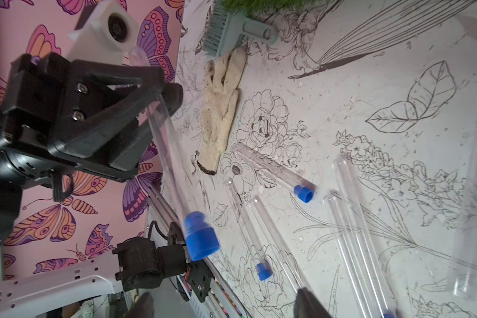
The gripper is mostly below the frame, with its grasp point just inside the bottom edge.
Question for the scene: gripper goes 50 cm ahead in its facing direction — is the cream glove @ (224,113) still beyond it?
No.
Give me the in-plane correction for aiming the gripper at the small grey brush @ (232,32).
Right 0.9 cm; up 11.4 cm.
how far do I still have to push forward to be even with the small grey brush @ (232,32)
38.4 cm.
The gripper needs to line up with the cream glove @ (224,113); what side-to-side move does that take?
Left 0.5 cm.
